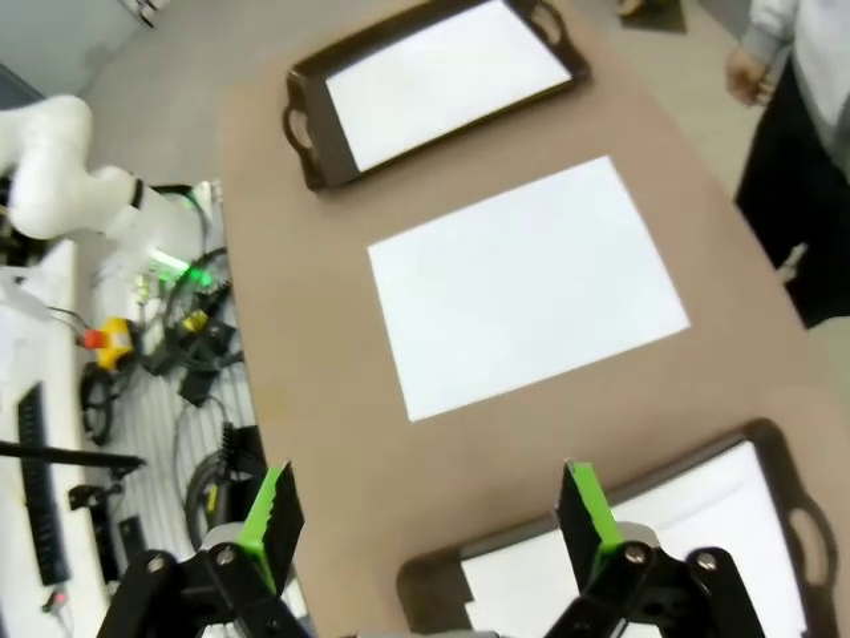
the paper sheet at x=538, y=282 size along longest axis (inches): 12
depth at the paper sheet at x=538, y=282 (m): 0.48
